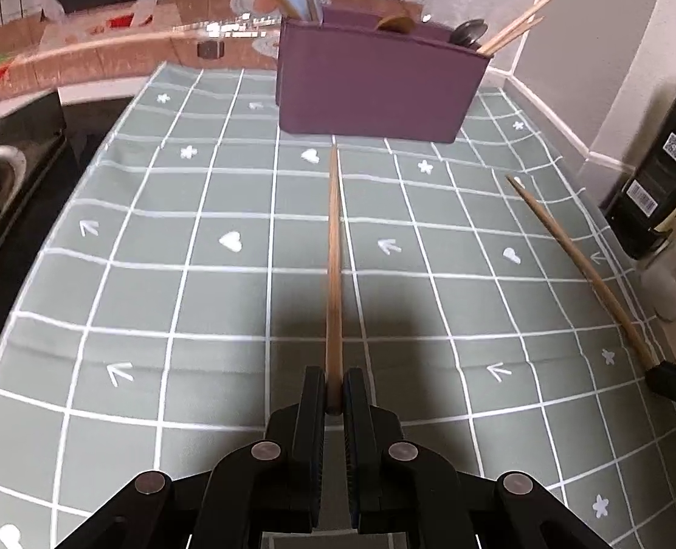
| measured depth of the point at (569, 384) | 19.2 centimeters |
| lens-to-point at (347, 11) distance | 29.2 centimeters |
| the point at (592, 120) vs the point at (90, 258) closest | the point at (90, 258) |
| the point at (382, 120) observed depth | 32.1 centimeters |
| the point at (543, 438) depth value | 16.8 centimeters |
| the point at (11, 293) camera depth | 16.4 centimeters |
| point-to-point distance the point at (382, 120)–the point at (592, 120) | 22.6 centimeters |
